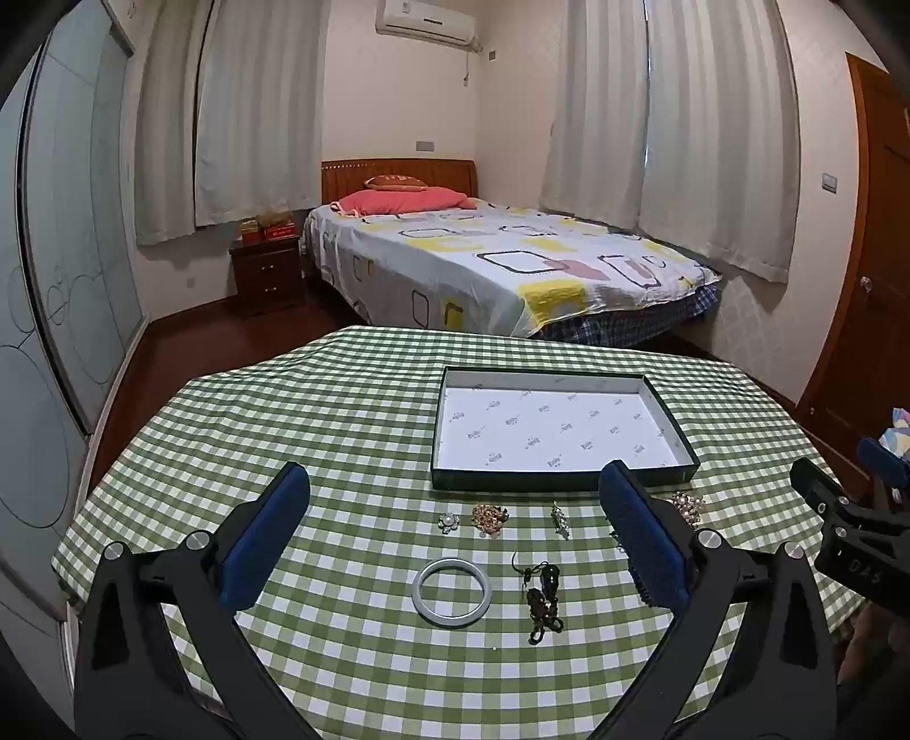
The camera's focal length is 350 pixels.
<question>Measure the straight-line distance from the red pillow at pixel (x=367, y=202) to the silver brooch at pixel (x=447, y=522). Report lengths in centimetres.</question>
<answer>About 213.9 cm</answer>
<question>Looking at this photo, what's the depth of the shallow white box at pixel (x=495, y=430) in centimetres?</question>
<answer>About 45.4 cm</answer>
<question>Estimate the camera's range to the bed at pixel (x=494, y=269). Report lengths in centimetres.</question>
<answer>About 86.7 cm</answer>
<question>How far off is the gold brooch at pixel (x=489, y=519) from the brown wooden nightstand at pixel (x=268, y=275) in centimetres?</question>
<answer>About 212.1 cm</answer>
